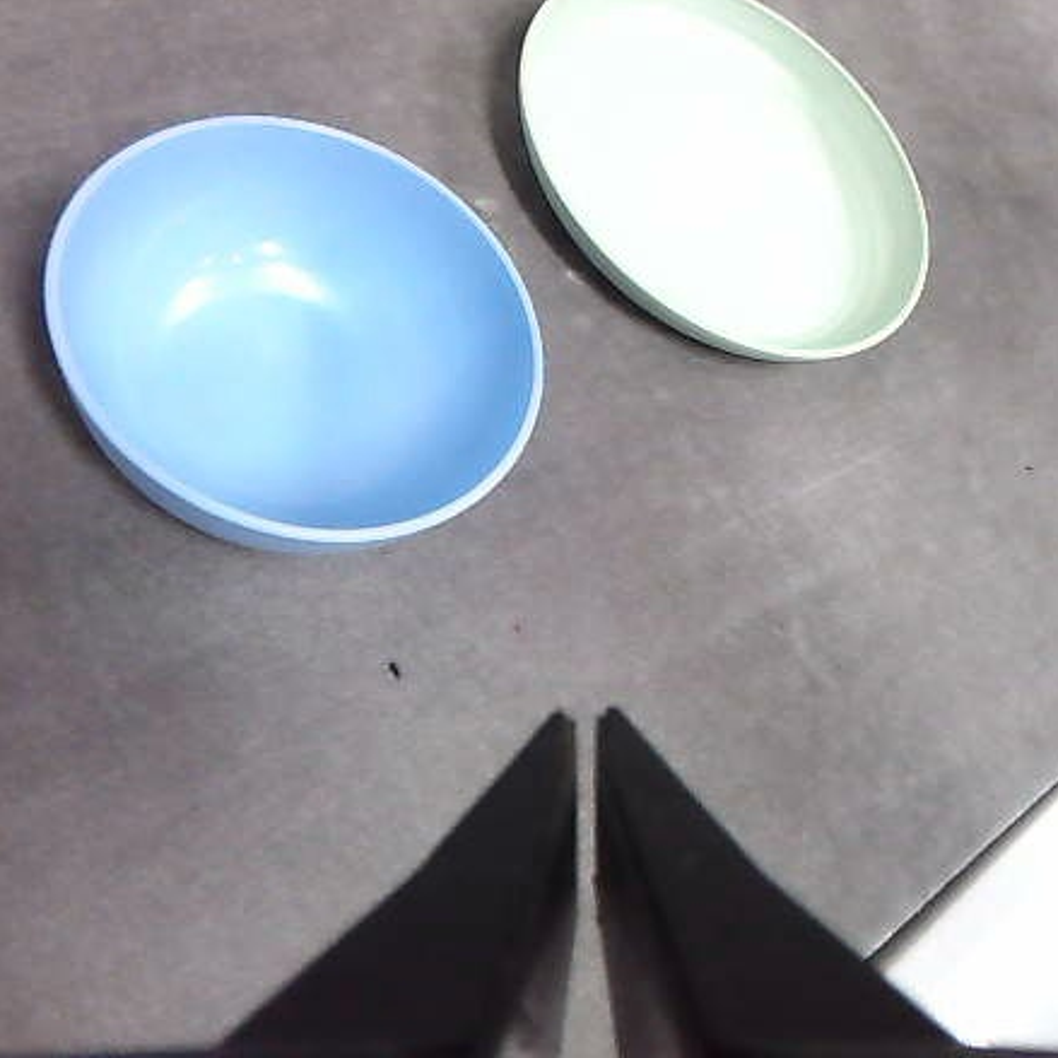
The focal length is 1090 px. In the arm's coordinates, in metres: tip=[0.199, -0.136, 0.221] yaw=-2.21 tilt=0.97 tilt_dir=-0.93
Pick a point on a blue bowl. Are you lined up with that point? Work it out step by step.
Blue bowl: at (295, 333)
Where the gripper would land, going straight down: (292, 984)
Gap right in the image ≈ -0.031 m
Gap up in the image ≈ 0.185 m
Image right, in the arm's axes = (cos(yaw), sin(yaw)) = (cos(-2.21), sin(-2.21)) = (-0.597, -0.803)
Image up, in the arm's axes = (-sin(yaw), cos(yaw)) = (0.803, -0.597)
Move = gap right × image right + gap up × image up = -0.031 × (-0.597, -0.803) + 0.185 × (0.803, -0.597) = (0.167, -0.086) m
New position = tip + move = (0.199, -0.136) + (0.167, -0.086) = (0.366, -0.222) m
Length of the move = √(0.167² + (-0.086)²) = 0.188 m
Lined up (within 0.02 m)? 0.188 ≥ 0.02, so no
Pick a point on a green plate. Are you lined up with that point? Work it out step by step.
Green plate: at (721, 157)
Where the gripper would land, going straight down: (292, 984)
Gap right in the image ≈ 0.139 m
Gap up in the image ≈ 0.345 m
Image right, in the arm's axes = (cos(yaw), sin(yaw)) = (cos(-2.21), sin(-2.21)) = (-0.597, -0.803)
Image up, in the arm's axes = (-sin(yaw), cos(yaw)) = (0.803, -0.597)
Move = gap right × image right + gap up × image up = 0.139 × (-0.597, -0.803) + 0.345 × (0.803, -0.597) = (0.194, -0.318) m
New position = tip + move = (0.199, -0.136) + (0.194, -0.318) = (0.393, -0.454) m
Length of the move = √(0.194² + (-0.318)²) = 0.373 m
Lined up (within 0.02 m)? 0.373 ≥ 0.02, so no
